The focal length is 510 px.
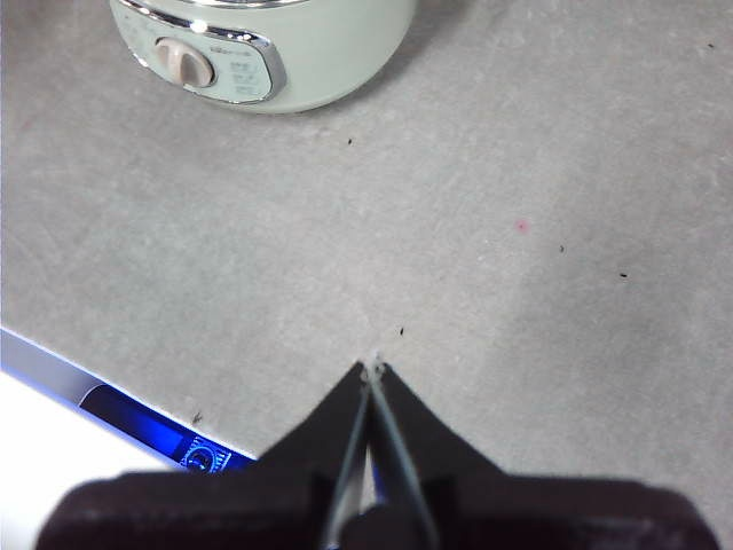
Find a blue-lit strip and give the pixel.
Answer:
[173, 440]

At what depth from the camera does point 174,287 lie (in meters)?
0.404

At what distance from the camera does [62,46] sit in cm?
44.6

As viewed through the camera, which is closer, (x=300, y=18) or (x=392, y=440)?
(x=392, y=440)

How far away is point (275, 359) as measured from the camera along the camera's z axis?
15.53 inches

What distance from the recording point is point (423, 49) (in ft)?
1.531

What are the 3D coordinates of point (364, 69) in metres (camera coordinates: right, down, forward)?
(-0.009, -0.161, 0.408)

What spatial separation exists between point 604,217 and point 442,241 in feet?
0.456

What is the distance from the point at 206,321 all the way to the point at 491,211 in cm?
24.7

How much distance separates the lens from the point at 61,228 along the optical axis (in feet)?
1.341

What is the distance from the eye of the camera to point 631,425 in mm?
396

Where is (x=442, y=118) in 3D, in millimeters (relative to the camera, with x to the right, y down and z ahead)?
(58, -135, 451)

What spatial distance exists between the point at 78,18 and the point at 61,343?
0.934ft

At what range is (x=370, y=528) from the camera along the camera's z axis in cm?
7.3

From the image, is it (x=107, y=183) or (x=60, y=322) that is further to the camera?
(x=107, y=183)

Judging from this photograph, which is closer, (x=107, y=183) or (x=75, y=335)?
(x=75, y=335)

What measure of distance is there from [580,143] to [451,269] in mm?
163

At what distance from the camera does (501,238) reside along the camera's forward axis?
0.427 m
